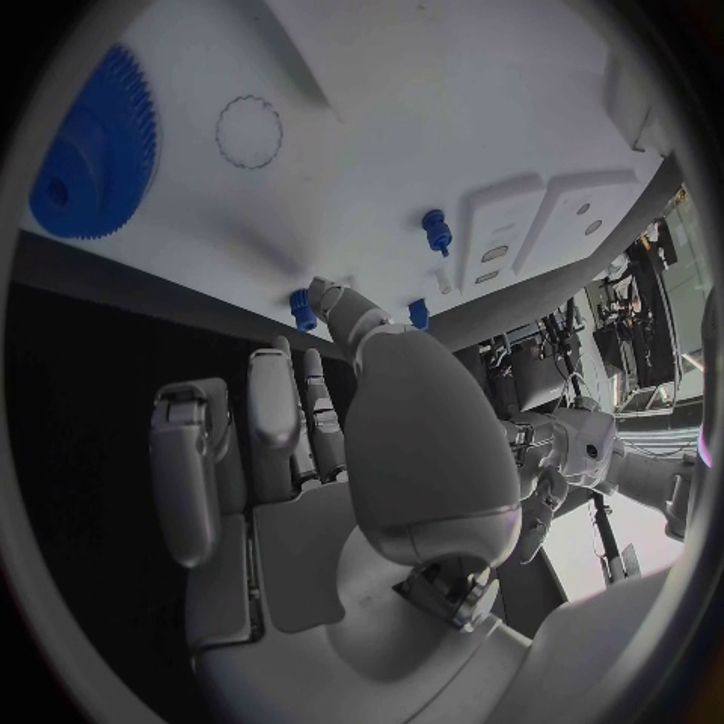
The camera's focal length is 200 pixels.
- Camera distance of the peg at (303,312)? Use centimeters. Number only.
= 13.7
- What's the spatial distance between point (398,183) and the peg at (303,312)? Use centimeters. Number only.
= 8.9
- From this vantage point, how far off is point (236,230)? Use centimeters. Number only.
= 7.7
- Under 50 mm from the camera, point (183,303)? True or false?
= False.
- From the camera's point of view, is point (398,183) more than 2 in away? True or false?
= True.
